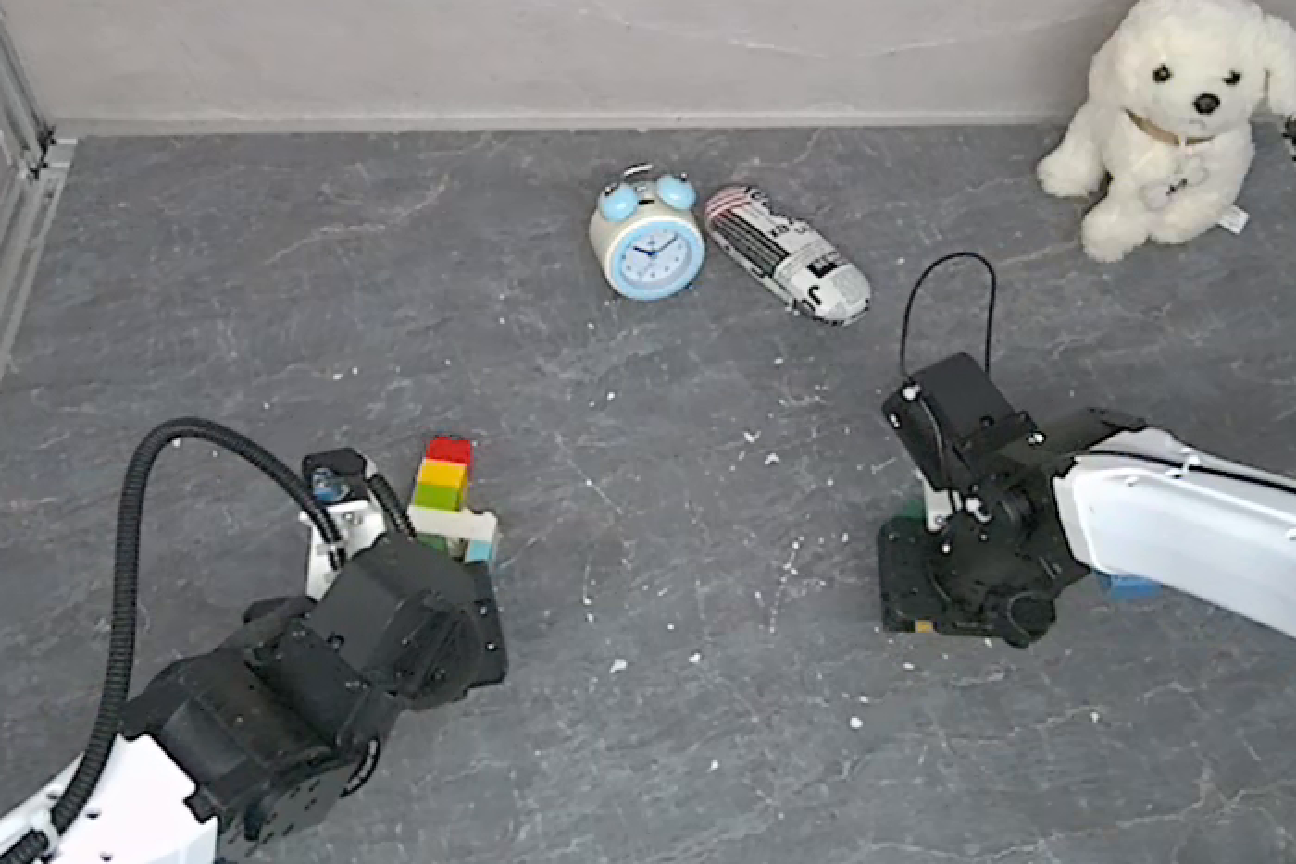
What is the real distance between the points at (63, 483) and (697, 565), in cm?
47.5
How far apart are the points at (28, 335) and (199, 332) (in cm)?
13.8
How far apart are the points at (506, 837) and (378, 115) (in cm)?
66.9
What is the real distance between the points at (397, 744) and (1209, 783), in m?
0.524
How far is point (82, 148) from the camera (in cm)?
123.0
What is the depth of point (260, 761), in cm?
56.2
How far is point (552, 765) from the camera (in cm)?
87.2
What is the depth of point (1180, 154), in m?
1.070
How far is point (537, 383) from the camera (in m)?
1.060
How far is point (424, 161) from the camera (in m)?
1.215
